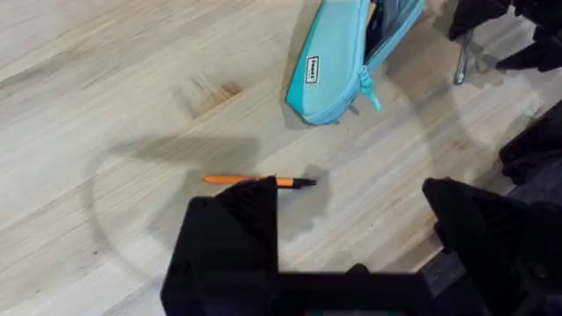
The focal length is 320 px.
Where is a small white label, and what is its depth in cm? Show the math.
Position in the image: (313, 61)
Endpoints: (312, 57), (312, 82)
Span in the image = 82 - 57 = 25 px
Actual span: about 3.2 cm
Distance = focal length * actual span / span in the image = 320 * 3.2 / 25 = 41.0 cm
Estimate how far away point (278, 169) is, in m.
0.427
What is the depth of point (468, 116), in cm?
51.0
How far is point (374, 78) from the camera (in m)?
0.466
